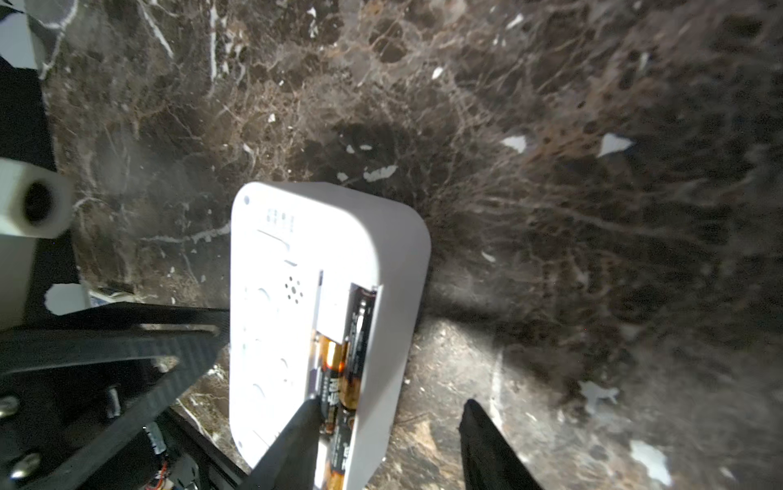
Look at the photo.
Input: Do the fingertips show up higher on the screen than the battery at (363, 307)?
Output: no
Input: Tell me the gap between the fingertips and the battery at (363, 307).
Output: about 3.5 centimetres
